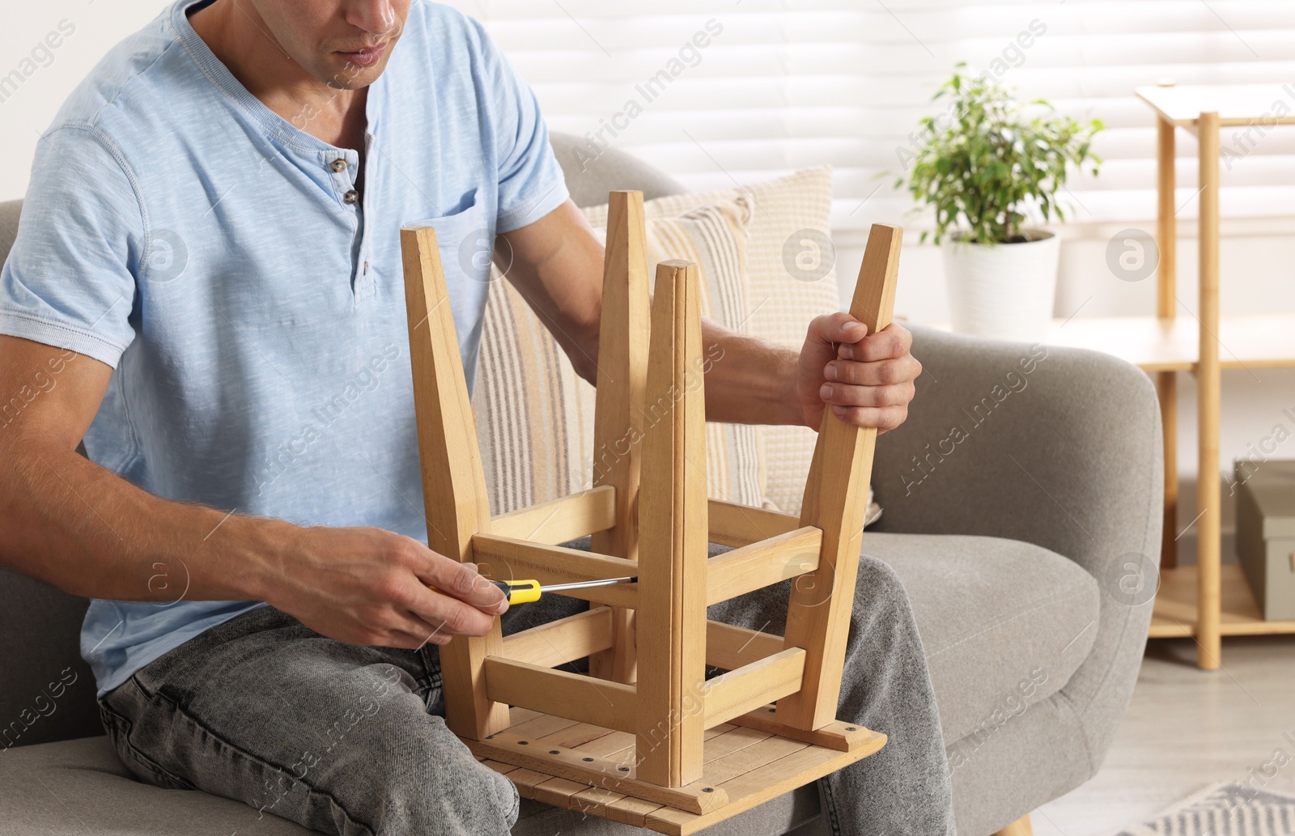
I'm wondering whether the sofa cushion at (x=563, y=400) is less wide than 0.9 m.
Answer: yep
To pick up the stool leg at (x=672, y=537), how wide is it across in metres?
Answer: 0.05 m
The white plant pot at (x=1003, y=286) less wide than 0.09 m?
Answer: nope
